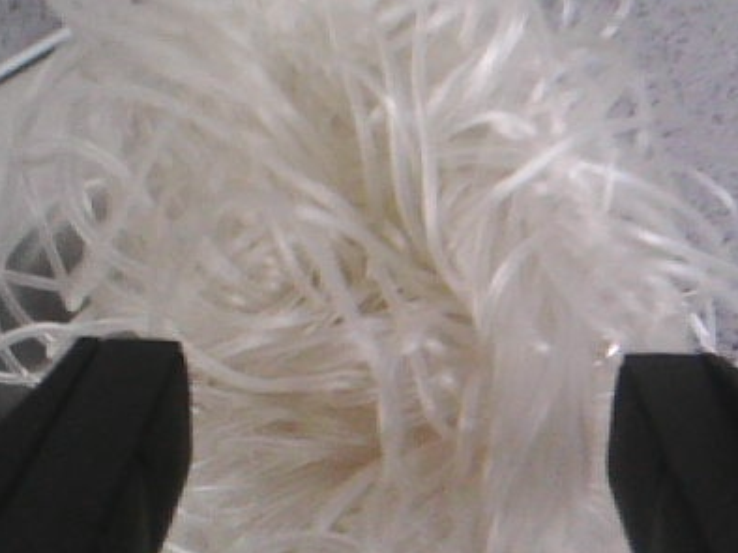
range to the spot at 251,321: 0.15 m
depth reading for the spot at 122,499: 0.09 m
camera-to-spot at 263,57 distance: 0.15 m
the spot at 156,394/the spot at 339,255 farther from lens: the spot at 339,255
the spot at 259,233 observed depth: 0.14 m
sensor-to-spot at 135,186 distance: 0.15 m
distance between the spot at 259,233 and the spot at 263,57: 0.03 m
